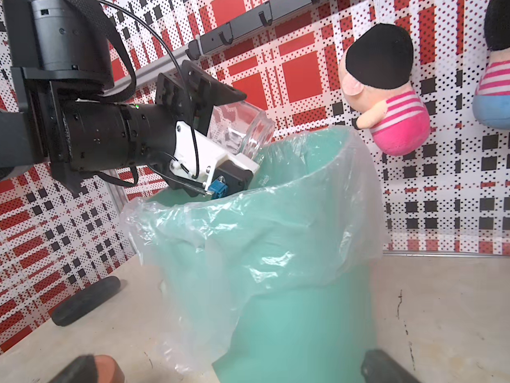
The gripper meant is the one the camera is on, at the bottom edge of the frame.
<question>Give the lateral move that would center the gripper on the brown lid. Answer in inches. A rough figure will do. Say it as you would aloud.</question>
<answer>Left by five inches</answer>
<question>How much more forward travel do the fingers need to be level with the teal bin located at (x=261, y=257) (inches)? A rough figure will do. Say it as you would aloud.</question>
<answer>Four inches</answer>
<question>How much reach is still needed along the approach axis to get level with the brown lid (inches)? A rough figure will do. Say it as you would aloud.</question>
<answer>Five inches</answer>
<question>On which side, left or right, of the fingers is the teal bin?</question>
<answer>Right</answer>
